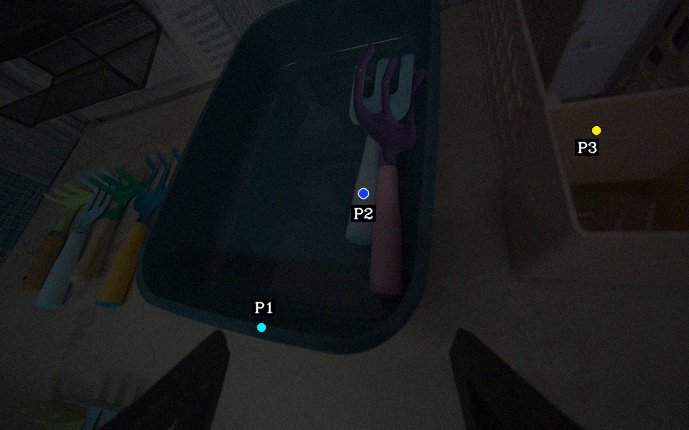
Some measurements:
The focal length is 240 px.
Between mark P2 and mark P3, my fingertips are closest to mark P2.
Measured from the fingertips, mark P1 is 7.4 cm away.
